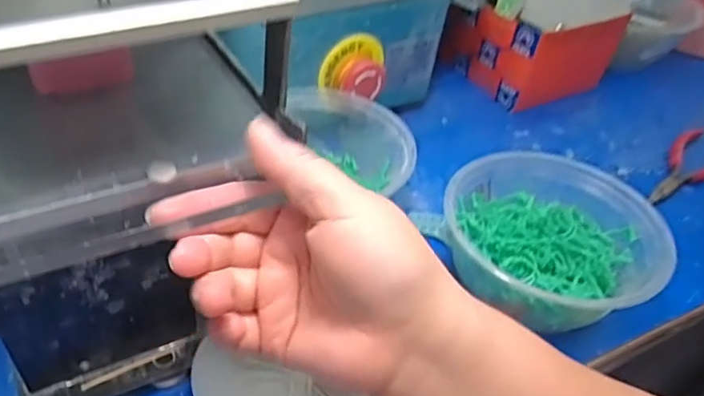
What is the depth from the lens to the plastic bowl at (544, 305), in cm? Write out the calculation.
Edges: (445, 242), (675, 242)
True size across the view ~ 15.2 cm
Size in the image = 675 - 445 = 230 px
Focal length ~ 600 px
Distance from the camera = focal length * true size / size in the image = 600 * 15.2 / 230 = 39.7 cm
